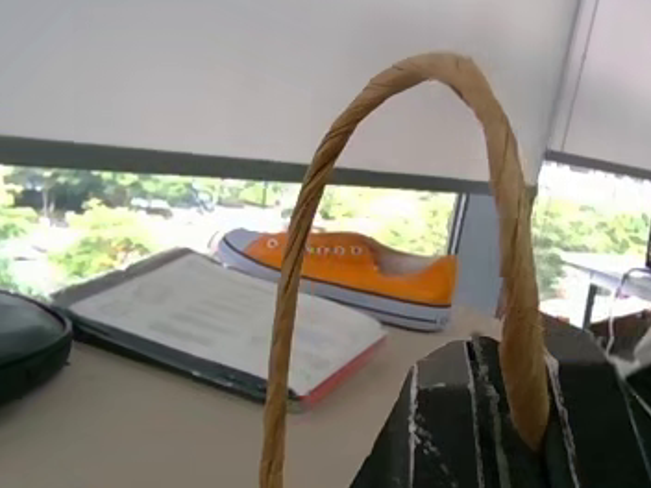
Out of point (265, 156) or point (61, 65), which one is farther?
point (265, 156)

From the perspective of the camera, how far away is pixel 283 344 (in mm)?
153

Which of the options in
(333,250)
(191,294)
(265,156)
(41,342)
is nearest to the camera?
(41,342)

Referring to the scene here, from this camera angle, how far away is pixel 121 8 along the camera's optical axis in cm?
83.5

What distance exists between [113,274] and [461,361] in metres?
0.594

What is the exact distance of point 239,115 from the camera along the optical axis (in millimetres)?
988

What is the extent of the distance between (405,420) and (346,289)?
26.62 inches

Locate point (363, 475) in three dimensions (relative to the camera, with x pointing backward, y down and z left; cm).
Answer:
(-6.6, 2.1, -0.4)

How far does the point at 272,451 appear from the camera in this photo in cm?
14.5

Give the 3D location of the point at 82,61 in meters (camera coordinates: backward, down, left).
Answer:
(-0.822, -0.189, 0.249)

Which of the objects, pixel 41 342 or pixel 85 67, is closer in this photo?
pixel 41 342

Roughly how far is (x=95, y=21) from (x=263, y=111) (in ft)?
0.844

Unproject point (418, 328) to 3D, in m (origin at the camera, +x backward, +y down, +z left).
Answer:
(-0.726, 0.084, -0.095)

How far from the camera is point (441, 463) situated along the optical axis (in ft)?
0.200

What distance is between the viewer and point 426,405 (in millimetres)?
68

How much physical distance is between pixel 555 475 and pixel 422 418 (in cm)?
1.3

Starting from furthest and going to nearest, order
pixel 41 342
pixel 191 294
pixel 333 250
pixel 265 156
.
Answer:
pixel 265 156, pixel 333 250, pixel 191 294, pixel 41 342

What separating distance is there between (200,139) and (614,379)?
91.6 cm

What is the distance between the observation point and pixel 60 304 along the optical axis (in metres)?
0.580

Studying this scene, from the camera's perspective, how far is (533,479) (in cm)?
6.1

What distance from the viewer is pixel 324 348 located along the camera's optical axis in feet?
1.816
